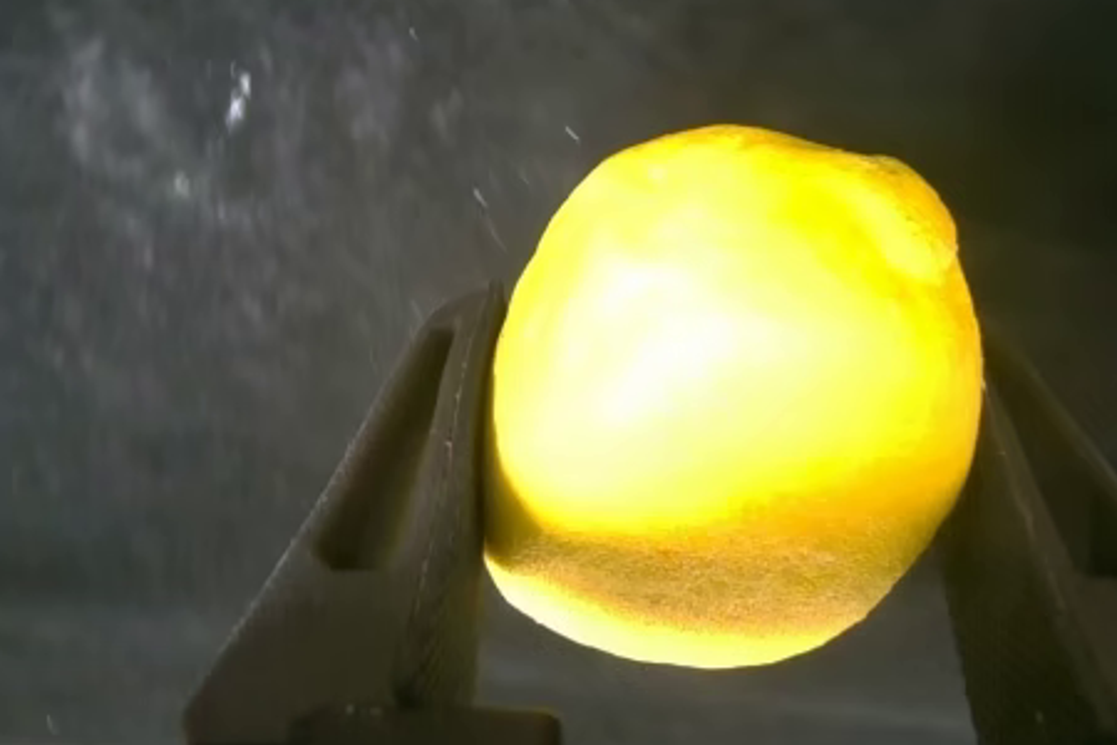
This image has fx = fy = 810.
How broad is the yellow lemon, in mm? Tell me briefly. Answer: I'd say 60 mm.
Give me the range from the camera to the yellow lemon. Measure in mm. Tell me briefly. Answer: It's roughly 86 mm from the lens.
